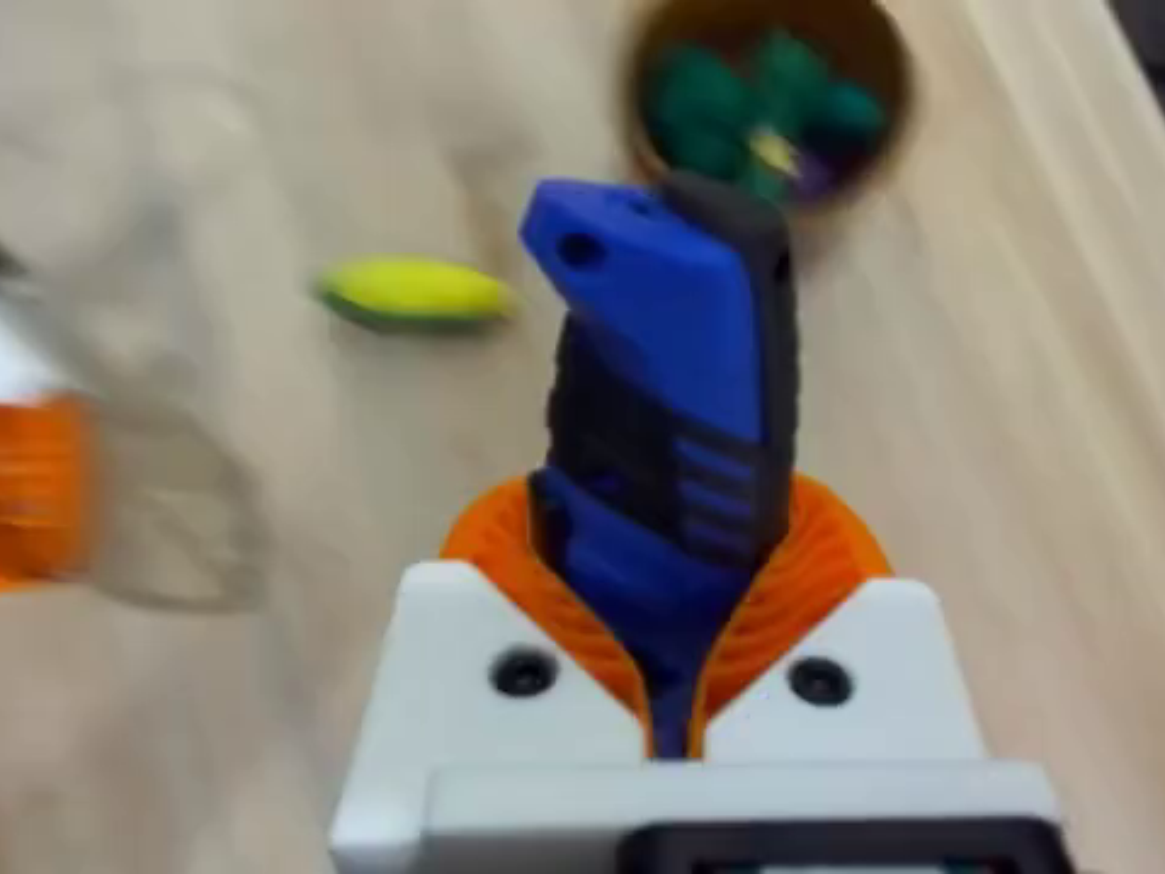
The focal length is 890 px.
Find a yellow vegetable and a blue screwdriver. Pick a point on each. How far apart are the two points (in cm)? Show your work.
Yellow vegetable: at (416, 294), depth ~ 43.9 cm
Blue screwdriver: at (658, 416), depth ~ 14.8 cm
Offset in the image plane ~ 13.1 cm
Depth offset = 43.9 - 14.8 = 29.1 cm
Straight-line distance = sqrt(offset in the image plane**2 + depth offset**2) = sqrt(13.1**2 + 29.1**2) = 31.9 cm
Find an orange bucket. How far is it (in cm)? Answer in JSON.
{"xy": [773, 98], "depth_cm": 46.2}
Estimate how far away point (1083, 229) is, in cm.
52.7
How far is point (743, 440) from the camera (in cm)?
14.7
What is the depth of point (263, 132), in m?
0.47
